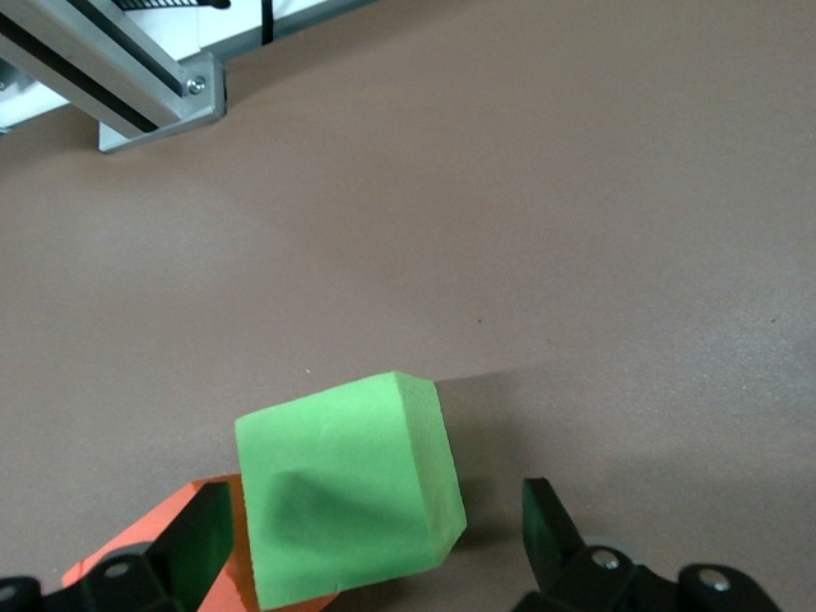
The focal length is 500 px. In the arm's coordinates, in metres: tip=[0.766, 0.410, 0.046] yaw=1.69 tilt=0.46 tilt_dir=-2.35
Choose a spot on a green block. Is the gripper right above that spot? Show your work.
Green block: at (352, 496)
Where the gripper would land: (378, 487)
Offset right in the image: about -0.003 m
Offset up in the image: about -0.002 m
Image right, in the arm's axes = (cos(yaw), sin(yaw)) = (cos(1.69), sin(1.69)) = (-0.119, 0.993)
Image up, in the arm's axes = (-sin(yaw), cos(yaw)) = (-0.993, -0.119)
Move = offset right * image right + offset up * image up = -0.003 * (-0.119, 0.993) + (-0.002) * (-0.993, -0.119) = (0.002, -0.003) m
Target = tip + move = (0.766, 0.410) + (0.002, -0.003) = (0.768, 0.407) m
Length of the move = sqrt(0.002^2 + (-0.003)^2) = 0.004 m
Lined up (within 0.02 m)? 0.004 < 0.02, so yes
